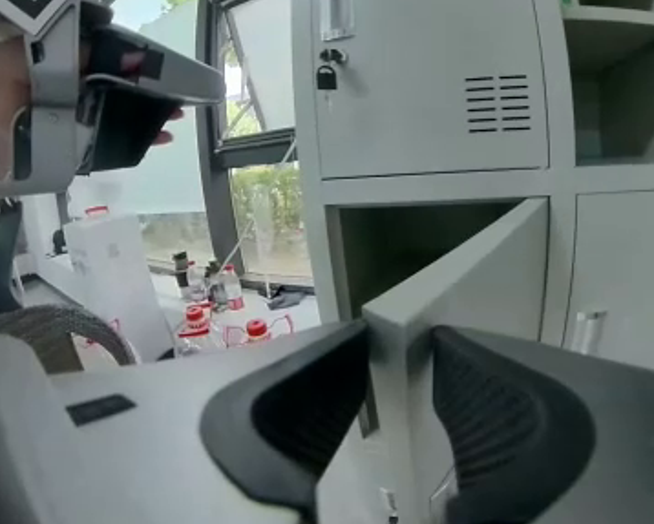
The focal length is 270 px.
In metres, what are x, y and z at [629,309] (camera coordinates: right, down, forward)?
(0.355, 0.089, 0.218)

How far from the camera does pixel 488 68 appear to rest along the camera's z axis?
19.6 cm

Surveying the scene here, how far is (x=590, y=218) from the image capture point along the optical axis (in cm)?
20.6

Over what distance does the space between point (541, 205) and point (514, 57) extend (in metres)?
0.159

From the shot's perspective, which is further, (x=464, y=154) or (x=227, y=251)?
(x=227, y=251)

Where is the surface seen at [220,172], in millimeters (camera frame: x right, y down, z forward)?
(-544, -417, 1324)

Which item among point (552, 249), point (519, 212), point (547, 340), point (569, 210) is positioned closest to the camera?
point (519, 212)

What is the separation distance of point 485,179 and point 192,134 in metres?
1.529

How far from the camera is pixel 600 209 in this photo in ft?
0.648

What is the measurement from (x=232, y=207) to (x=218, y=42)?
0.849 meters

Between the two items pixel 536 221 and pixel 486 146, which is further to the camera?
pixel 486 146

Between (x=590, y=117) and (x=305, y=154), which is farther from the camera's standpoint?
(x=590, y=117)

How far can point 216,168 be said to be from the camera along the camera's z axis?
130.2 cm

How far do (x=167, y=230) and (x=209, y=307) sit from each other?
0.902 m

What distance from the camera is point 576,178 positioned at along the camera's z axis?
19.8cm

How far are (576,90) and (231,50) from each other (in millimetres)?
1520

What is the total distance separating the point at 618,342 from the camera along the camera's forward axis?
0.783 feet

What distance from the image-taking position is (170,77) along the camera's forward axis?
158mm

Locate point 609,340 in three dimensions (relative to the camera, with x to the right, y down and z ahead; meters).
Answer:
(0.343, 0.130, 0.243)

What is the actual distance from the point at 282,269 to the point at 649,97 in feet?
4.942

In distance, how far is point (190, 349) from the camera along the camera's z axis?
1.038 m

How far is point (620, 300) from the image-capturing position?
0.723 feet

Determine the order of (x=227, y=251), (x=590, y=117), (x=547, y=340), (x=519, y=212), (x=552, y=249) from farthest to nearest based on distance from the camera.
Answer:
1. (x=227, y=251)
2. (x=590, y=117)
3. (x=547, y=340)
4. (x=552, y=249)
5. (x=519, y=212)
